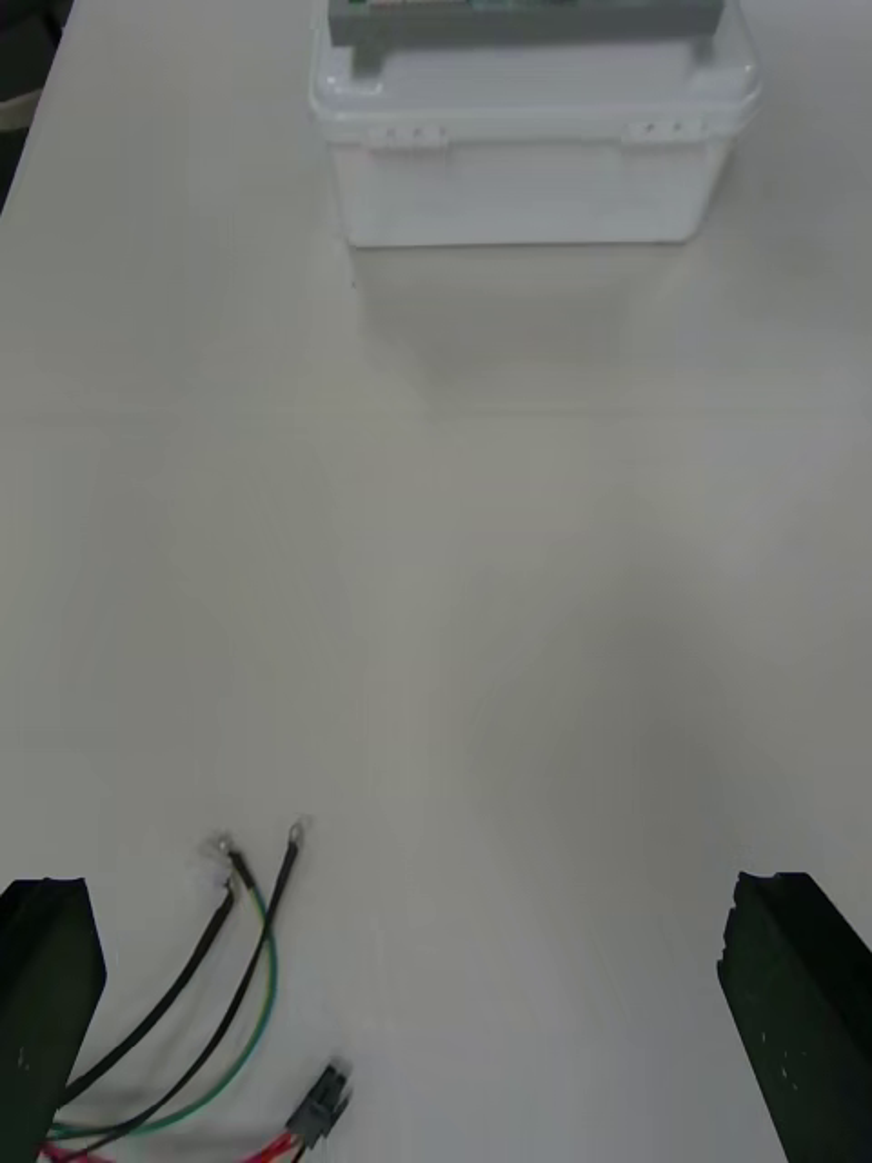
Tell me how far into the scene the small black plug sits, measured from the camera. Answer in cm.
28.4 centimeters

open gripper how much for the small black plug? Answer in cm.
1.5 centimeters

